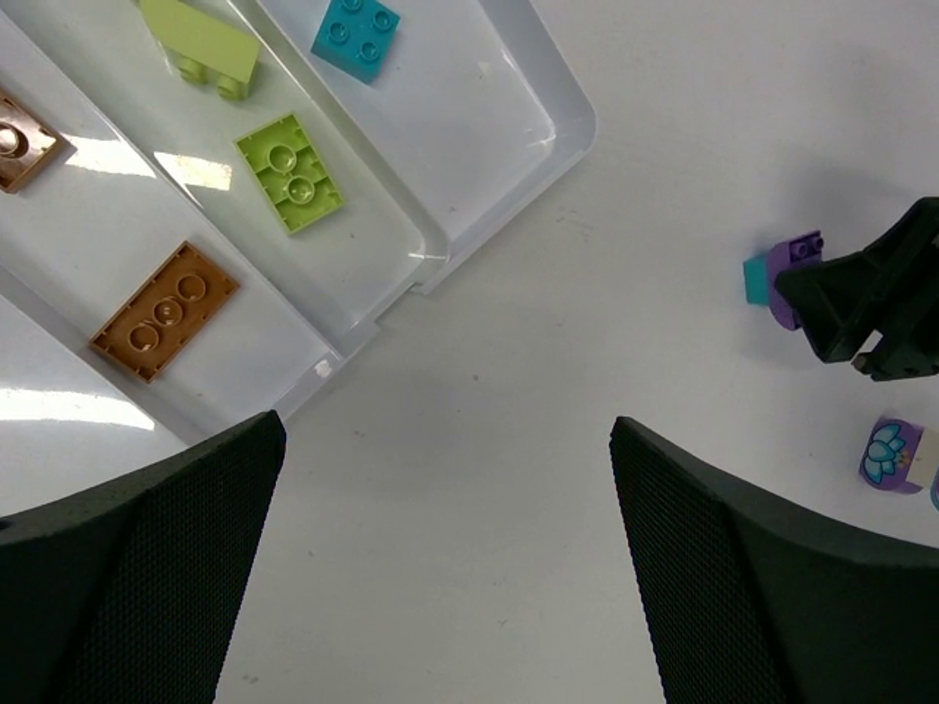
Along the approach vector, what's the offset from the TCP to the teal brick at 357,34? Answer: 208 mm
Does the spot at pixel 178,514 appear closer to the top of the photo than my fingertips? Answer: no
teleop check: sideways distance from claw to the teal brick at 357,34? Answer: left by 49 mm
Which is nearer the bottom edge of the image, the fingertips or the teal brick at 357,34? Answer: the fingertips
